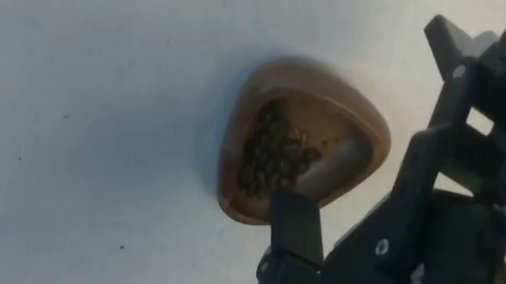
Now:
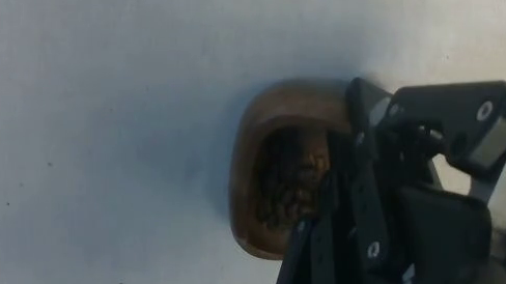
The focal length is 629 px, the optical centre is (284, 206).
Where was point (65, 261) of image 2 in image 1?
[71, 222]
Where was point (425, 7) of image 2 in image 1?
out of view
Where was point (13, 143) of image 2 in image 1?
[35, 95]
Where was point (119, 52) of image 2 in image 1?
[148, 5]
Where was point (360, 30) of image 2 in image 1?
out of view
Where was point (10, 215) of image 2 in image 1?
[23, 170]
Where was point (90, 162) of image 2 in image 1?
[108, 116]
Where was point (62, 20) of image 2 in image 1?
out of view
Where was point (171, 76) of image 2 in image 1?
[194, 30]
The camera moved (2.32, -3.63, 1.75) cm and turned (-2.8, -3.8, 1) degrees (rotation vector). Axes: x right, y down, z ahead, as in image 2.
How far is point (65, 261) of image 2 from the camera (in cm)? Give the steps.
In image 1: (71, 222)
Lens distortion: small
With the camera's turn undone = (71, 222) rotated by (2.8, 3.8, -1) degrees = (117, 195)
Shift in y = 195 − 261 = -66 px
Pixels from centre = 195 − 206 = -11 px
Depth = (focal length × move down − pixels from centre × move ahead) / shift = (629 × (-3.63) − (-11) × 1.75) / (-66) = (-2283.27 − (-19.25)) / (-66) = -2264.02 / (-66) = 34.3 cm
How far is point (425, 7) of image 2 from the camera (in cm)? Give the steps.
In image 1: out of view, so can't triangulate
Estimated depth ≈ 23.1 cm
